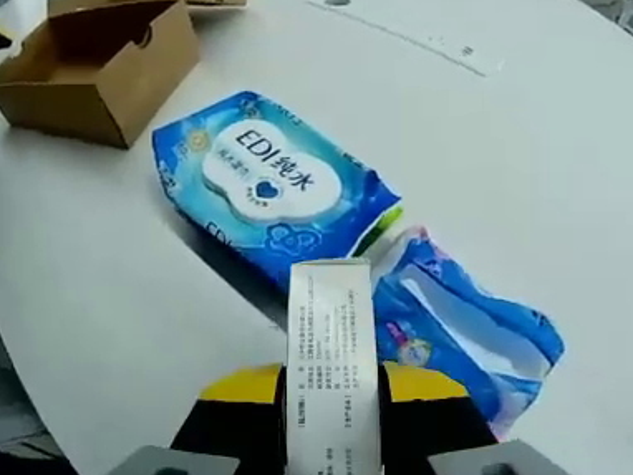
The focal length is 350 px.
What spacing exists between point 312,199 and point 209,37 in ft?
1.095

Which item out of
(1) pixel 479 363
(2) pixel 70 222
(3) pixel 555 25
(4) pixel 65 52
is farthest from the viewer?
(3) pixel 555 25

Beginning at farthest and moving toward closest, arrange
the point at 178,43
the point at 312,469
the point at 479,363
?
the point at 178,43 > the point at 479,363 > the point at 312,469

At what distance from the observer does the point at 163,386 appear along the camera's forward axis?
0.215m

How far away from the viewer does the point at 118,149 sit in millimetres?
314

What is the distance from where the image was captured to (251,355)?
225mm

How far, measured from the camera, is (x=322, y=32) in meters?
0.394

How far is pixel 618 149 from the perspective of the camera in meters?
0.303

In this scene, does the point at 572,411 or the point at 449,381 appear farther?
the point at 572,411

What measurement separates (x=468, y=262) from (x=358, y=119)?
0.167 m

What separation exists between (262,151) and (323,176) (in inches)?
1.99

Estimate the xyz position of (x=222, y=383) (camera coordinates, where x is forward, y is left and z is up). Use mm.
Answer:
(95, 28, -44)

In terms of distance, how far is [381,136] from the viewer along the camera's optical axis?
30.8 cm

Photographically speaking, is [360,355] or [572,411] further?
[572,411]

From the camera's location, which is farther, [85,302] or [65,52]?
[65,52]

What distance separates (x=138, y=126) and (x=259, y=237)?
0.209m

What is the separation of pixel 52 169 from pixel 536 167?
51.8 cm

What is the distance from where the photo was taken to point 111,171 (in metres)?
0.302

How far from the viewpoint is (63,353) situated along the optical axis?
222 millimetres

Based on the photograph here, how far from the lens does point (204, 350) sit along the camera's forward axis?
227 mm

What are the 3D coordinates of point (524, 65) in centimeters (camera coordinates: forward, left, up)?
(36.7, -27.9, 22.9)

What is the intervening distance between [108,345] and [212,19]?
45.2 cm

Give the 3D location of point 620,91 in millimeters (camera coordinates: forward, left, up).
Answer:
(358, -480, 222)
